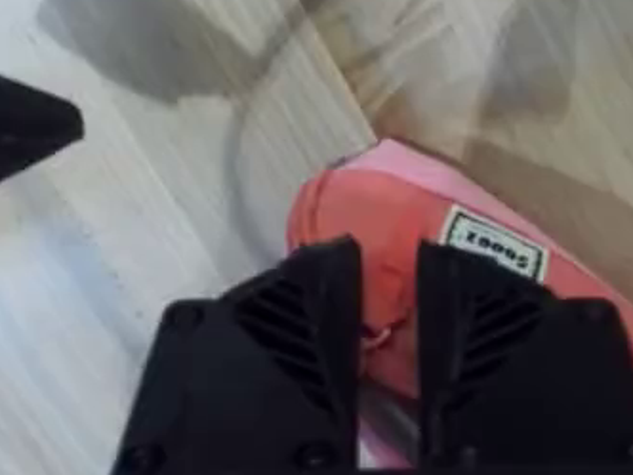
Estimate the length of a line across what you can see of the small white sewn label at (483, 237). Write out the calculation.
Physical size: about 3.7 cm
Edge pixels: (445, 222), (546, 262)
Size in the image = sqrt((546 - 445)^2 + (262 - 222)^2) = 109 px
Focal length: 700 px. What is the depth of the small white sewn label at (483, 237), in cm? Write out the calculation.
Depth = focal length * physical size / size in the image = 700 * 3.7 / 109 = 23.8 cm
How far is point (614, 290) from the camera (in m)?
0.25
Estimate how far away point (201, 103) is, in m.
0.28
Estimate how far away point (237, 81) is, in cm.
27.6
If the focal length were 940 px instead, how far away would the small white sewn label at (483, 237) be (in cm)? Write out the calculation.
Depth = focal length * physical size / size in the image = 940 * 3.7 / 109 = 31.9 cm
